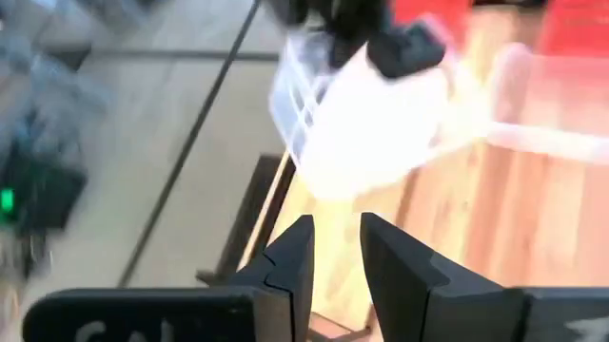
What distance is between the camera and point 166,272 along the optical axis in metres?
1.769

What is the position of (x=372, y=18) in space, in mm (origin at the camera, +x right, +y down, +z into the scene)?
(48, -115, 225)

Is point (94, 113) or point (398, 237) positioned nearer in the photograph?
point (398, 237)

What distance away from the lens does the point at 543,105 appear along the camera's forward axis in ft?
1.516

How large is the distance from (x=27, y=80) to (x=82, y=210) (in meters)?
1.035

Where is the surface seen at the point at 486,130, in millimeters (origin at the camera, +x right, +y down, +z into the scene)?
(283, -69, 484)

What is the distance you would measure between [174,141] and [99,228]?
2.687ft

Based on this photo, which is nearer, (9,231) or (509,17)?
(509,17)

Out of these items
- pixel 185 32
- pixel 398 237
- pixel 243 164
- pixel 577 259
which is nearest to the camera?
pixel 398 237

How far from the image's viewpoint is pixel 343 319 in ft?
1.425

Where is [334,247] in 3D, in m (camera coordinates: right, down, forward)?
(0.041, 0.113, 0.473)

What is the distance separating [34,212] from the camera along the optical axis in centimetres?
216.8

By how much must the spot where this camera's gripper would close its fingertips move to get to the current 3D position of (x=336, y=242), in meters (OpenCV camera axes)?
(0.034, 0.087, 0.364)

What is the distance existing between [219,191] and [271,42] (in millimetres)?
1047

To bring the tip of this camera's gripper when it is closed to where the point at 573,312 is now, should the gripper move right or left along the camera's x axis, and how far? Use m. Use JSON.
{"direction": "right", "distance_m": 0.021}

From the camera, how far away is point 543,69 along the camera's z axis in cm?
47.9

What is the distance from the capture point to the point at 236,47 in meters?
2.177

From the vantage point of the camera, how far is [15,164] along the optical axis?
205.0cm

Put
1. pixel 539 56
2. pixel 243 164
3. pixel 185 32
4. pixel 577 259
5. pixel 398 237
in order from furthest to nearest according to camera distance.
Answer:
1. pixel 185 32
2. pixel 243 164
3. pixel 539 56
4. pixel 577 259
5. pixel 398 237

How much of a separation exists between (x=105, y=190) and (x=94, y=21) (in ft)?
7.271

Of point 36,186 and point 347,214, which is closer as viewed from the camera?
point 347,214

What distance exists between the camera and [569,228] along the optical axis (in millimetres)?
400

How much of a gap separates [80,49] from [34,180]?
180.2 cm

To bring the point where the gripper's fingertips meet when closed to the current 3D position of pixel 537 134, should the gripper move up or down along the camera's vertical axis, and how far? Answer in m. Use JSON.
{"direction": "up", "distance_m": 0.078}

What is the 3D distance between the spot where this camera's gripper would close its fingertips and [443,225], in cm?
40.9

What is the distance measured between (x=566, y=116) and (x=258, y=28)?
6.805 feet

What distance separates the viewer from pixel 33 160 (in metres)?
2.121
